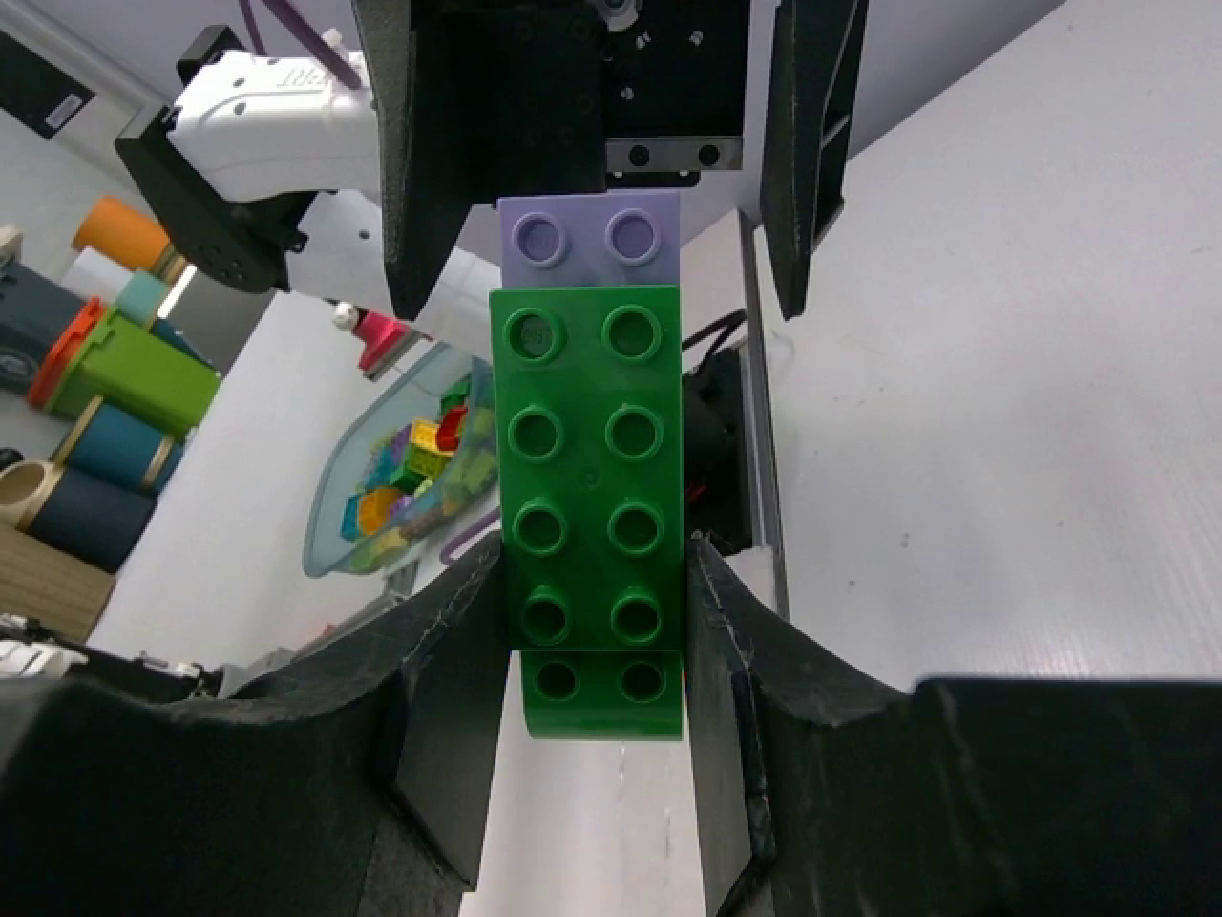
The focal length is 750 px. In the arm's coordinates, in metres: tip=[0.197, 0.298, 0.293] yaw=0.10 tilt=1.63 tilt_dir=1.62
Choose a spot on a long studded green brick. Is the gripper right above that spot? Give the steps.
Long studded green brick: at (587, 507)
Spot straight below the gripper: (1100, 859)
Error right in the image ≈ 0.015 m (as if seen from straight overhead; perspective puts the point's pixel left of the landing spot)
Error up in the image ≈ -0.010 m (as if seen from straight overhead; perspective puts the point's pixel above the landing spot)
Image right, in the arm's axes = (cos(yaw), sin(yaw)) = (cos(0.10), sin(0.10)) = (0.995, 0.100)
Image up, in the arm's axes = (-sin(yaw), cos(yaw)) = (-0.100, 0.995)
Move = error right × image right + error up × image up = 0.015 × (0.995, 0.100) + (-0.010) × (-0.100, 0.995) = (0.016, -0.008) m
New position = tip + move = (0.197, 0.298) + (0.016, -0.008) = (0.213, 0.290) m
Distance to move = √(0.016² + (-0.008)²) = 0.018 m
Lined up (within 0.02 m)? 0.018 < 0.02, so yes
